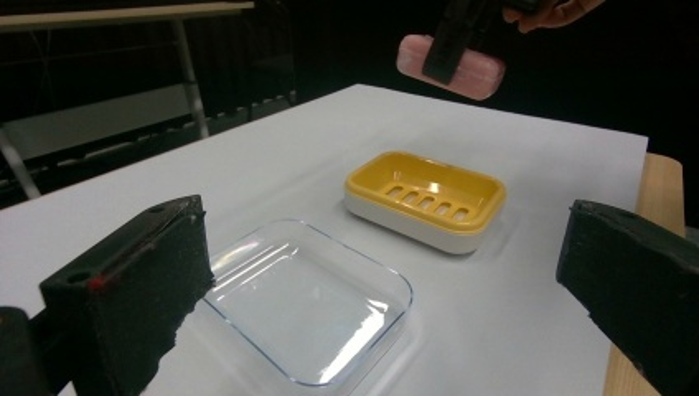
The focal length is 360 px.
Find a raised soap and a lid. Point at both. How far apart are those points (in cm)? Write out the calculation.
Raised soap: pixel (470, 70), depth ≈ 26.2 cm
Lid: pixel (309, 301), depth ≈ 25.2 cm
Offset across the image ≈ 20.4 cm
Depth offset = 26.2 − 25.2 = 1.0 cm
Straight-line distance = √(offset across the image² + depth offset²) = √(20.4² + 1.0²) = 20.4 cm
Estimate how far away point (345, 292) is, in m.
0.26
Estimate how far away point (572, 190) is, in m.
0.38
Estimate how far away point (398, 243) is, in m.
0.31
